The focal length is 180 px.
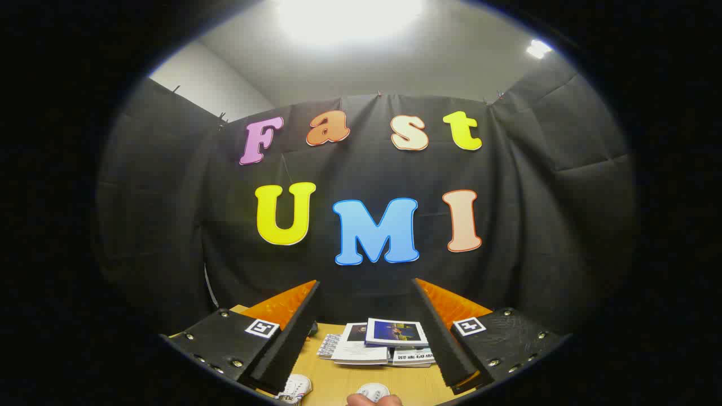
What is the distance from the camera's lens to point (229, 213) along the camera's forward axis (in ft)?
2.77

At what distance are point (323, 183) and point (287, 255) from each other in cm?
42.1

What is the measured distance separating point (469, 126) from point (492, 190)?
0.44 m

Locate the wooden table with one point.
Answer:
[339, 379]

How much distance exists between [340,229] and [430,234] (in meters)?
0.38

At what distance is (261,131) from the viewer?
936 mm

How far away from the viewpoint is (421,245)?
28.50 inches

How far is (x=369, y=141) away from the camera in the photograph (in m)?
0.84

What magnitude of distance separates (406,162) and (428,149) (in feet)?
0.45

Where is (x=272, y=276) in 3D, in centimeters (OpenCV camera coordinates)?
(-46.7, 37.5, 78.6)

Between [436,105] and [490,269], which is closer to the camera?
[490,269]

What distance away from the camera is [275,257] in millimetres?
795

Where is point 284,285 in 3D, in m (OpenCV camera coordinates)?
(-0.403, 0.419, 0.775)

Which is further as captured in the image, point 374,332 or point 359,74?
point 359,74

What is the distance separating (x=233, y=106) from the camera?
130.9cm

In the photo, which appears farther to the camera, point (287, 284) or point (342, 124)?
point (342, 124)

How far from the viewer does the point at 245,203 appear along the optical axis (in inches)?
33.34

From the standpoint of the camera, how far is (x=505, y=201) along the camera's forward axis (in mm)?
683
